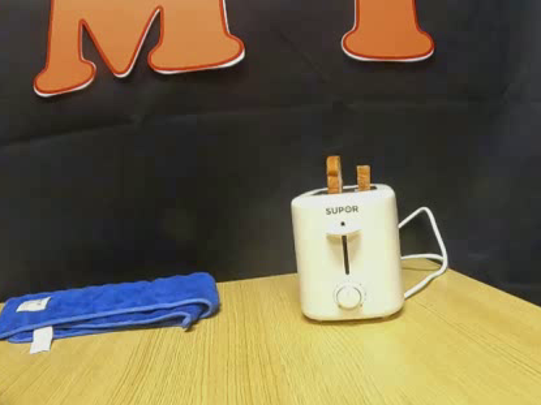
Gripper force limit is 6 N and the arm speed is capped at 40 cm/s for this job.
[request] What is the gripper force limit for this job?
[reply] The gripper force limit is 6 N.
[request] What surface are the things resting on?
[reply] A light wood-grain tabletop.
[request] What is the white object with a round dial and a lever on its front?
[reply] It is a toaster.
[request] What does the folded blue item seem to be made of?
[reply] Soft towel-like fabric.
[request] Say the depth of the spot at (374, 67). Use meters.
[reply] 0.781 m.
